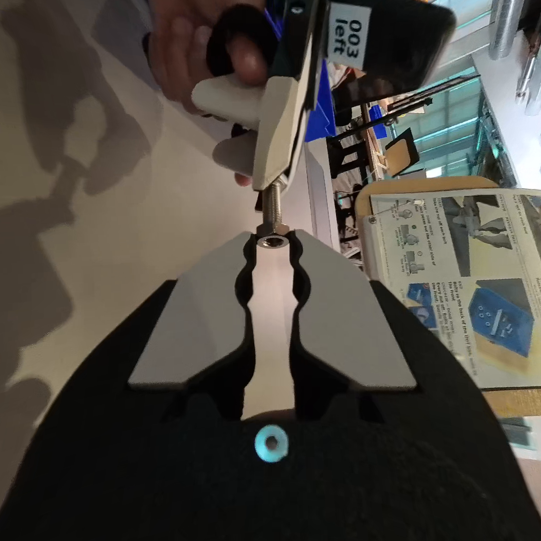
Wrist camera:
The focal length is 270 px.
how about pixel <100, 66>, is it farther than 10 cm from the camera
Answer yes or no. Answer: yes
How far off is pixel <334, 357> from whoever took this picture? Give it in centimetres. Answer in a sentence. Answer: The range from the camera to pixel <334, 357> is 7.0 cm.
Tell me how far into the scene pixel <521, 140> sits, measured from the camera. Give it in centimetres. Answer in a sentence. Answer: From where the picture was taken, pixel <521, 140> is about 419.2 cm away.
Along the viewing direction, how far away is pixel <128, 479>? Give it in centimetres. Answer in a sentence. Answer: Measured from the camera, pixel <128, 479> is 4.8 cm away.
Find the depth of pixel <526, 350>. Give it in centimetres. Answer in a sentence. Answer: From the lens, pixel <526, 350> is about 35.8 cm away.
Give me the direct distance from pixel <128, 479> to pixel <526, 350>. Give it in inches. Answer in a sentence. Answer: Pixel <128, 479> and pixel <526, 350> sit about 18.9 in from each other.
